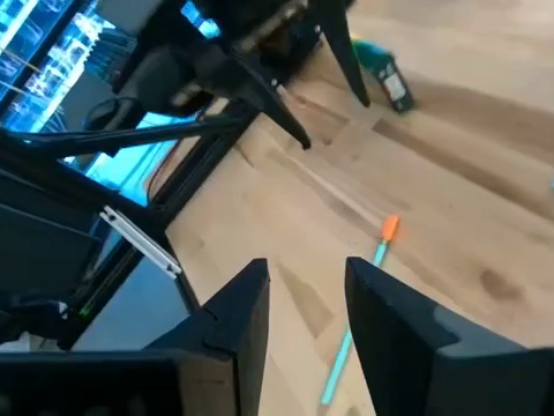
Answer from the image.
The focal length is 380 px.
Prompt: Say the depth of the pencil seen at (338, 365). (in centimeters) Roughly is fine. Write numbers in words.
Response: Thirty-four centimetres.

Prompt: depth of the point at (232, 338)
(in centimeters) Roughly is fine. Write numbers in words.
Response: Six centimetres.

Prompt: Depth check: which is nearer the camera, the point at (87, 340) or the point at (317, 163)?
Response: The point at (317, 163).

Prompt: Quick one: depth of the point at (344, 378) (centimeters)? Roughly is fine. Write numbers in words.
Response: Thirty-four centimetres.

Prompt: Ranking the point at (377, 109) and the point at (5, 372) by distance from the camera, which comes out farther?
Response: The point at (377, 109).

